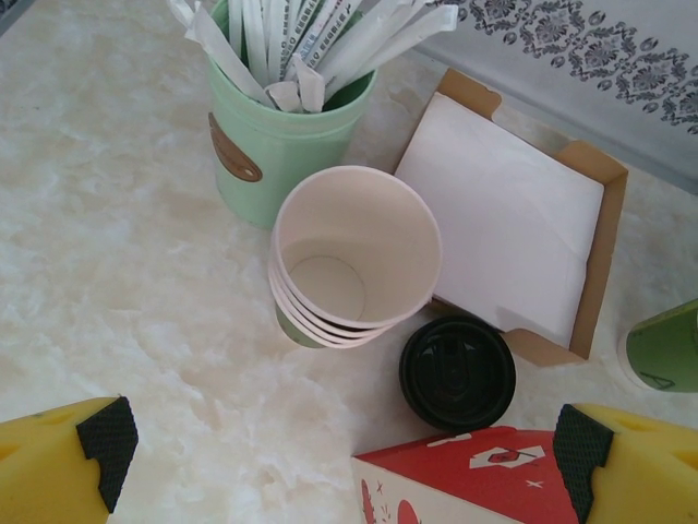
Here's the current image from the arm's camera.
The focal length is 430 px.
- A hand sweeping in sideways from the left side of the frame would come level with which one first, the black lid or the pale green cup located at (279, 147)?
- The pale green cup.
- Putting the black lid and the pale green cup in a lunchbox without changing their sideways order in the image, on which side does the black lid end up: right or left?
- Right.
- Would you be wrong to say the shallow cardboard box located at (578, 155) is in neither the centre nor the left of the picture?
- No.
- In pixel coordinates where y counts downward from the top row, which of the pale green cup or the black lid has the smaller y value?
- The pale green cup.
